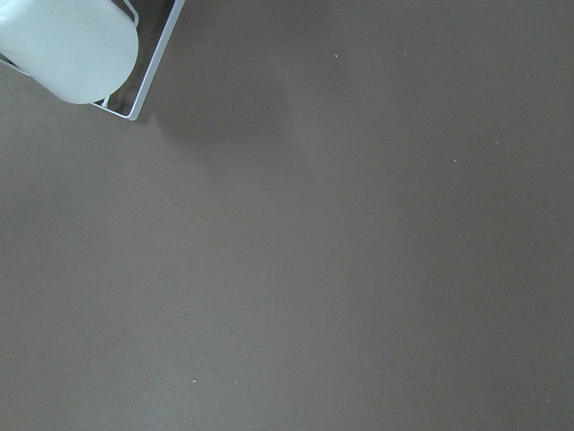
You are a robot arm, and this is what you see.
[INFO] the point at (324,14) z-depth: 0.362 meters
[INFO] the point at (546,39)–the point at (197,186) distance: 0.329 meters
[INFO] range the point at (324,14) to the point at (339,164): 0.130 meters
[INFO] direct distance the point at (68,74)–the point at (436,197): 0.297 meters
